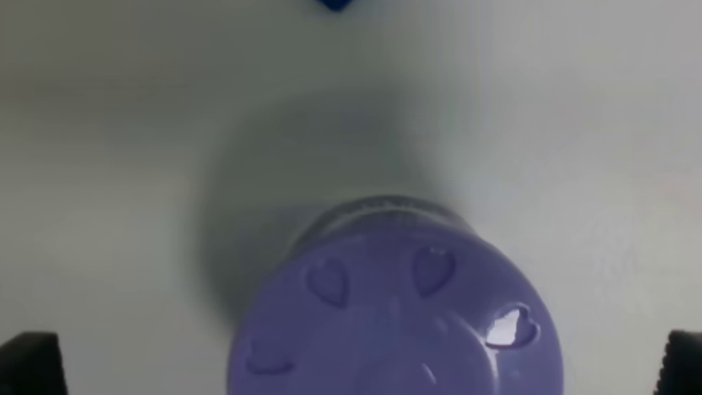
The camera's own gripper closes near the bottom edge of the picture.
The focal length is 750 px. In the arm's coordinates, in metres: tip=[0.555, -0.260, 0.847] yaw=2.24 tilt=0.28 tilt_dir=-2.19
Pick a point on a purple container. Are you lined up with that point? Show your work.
Purple container: pixel (398, 362)
Where the gripper would land: (369, 323)
Offset right in the image ≈ 0.006 m
Offset up in the image ≈ -0.009 m
Image right, in the arm's axes = (cos(yaw), sin(yaw)) = (cos(2.24), sin(2.24)) = (-0.620, 0.784)
Image up, in the arm's axes = (-sin(yaw), cos(yaw)) = (-0.784, -0.620)
Move = offset right * image right + offset up * image up = 0.006 * (-0.620, 0.784) + (-0.009) * (-0.784, -0.620) = (0.003, 0.010) m
Target = tip + move = (0.555, -0.260) + (0.003, 0.010) = (0.558, -0.250) m
Length of the move = sqrt(0.003^2 + 0.010^2) = 0.010 m
Lined up (within 0.02 m)? 0.010 < 0.02, so yes
